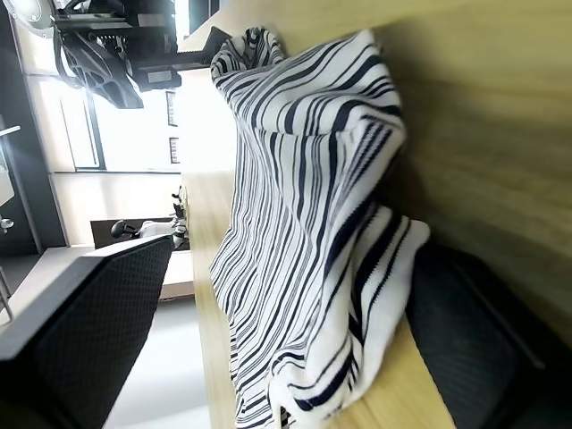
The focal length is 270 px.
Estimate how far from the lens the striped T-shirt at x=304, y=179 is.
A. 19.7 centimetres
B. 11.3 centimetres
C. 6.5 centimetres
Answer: B. 11.3 centimetres
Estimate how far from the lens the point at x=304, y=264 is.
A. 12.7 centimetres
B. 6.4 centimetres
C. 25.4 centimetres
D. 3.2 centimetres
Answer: A. 12.7 centimetres
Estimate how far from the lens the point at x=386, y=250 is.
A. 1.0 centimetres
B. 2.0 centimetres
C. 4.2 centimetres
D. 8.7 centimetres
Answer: D. 8.7 centimetres
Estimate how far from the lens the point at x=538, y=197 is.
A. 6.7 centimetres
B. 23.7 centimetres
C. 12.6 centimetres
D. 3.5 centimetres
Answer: A. 6.7 centimetres
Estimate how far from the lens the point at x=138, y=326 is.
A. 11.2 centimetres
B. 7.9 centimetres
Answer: B. 7.9 centimetres
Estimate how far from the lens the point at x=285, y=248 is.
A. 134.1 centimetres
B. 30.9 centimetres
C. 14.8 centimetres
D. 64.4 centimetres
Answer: C. 14.8 centimetres
